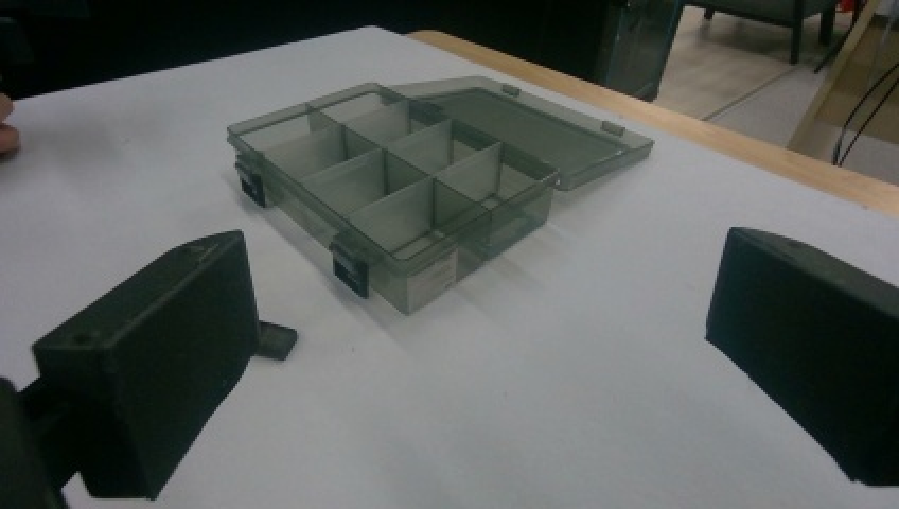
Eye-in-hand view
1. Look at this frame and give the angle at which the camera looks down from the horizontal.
41 deg
